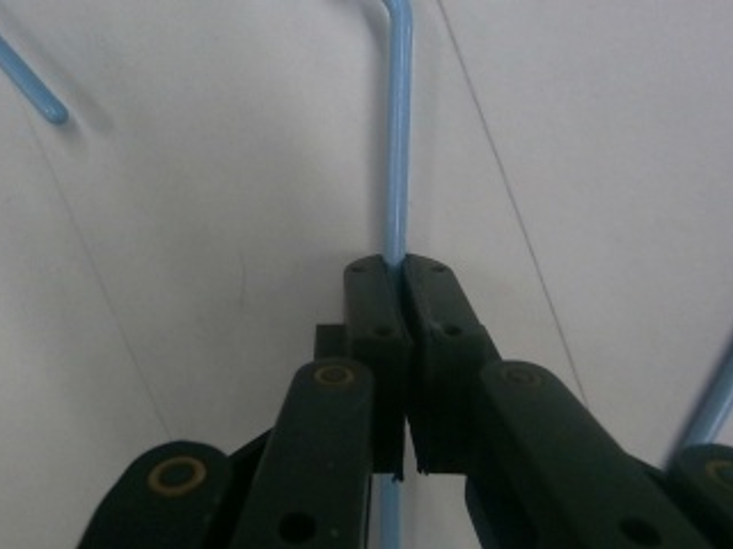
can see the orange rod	N
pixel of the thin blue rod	(397, 147)
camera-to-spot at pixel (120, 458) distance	0.114 meters
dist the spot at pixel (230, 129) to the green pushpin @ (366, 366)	no green pushpin in this image
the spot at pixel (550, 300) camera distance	0.114 meters
